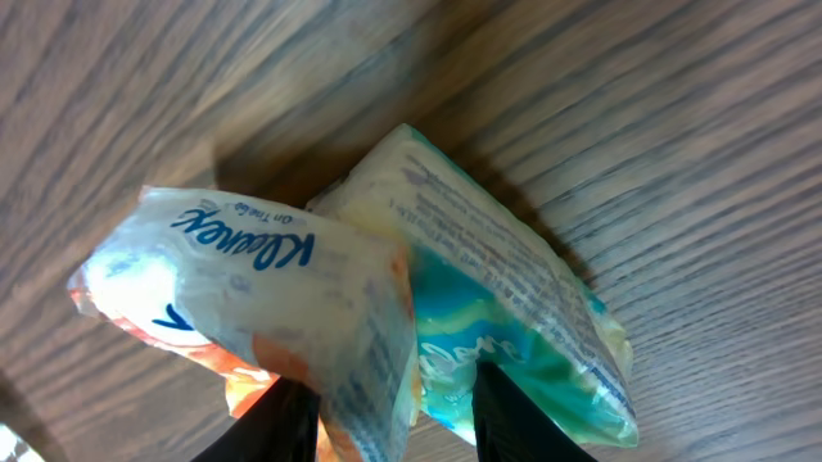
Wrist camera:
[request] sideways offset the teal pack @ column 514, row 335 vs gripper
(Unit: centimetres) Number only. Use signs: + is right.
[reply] 2.2
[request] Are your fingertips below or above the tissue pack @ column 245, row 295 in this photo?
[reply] below
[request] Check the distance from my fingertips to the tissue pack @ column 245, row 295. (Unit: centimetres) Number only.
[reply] 4.2
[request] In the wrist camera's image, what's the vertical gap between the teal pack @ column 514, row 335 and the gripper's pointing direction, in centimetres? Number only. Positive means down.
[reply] -1.6
